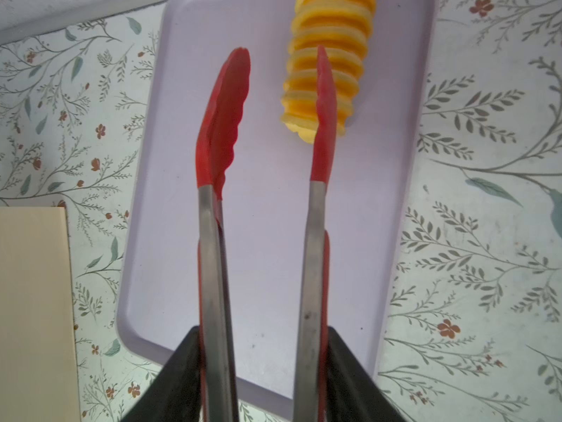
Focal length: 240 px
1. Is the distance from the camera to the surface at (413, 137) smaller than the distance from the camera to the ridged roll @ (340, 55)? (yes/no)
No
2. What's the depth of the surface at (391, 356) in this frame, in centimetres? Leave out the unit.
21
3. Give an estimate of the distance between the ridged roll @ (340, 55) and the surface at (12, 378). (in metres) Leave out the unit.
0.42
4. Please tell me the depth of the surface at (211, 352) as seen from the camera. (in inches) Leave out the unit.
3
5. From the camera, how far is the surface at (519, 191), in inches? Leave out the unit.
8
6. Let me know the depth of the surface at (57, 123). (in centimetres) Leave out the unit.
29
